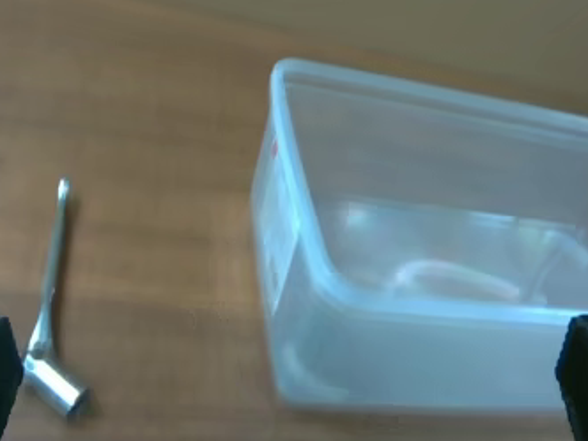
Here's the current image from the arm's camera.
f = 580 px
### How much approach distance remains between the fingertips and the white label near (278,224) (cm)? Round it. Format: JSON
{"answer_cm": 18}

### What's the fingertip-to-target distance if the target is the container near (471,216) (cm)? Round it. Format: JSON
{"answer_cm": 39}

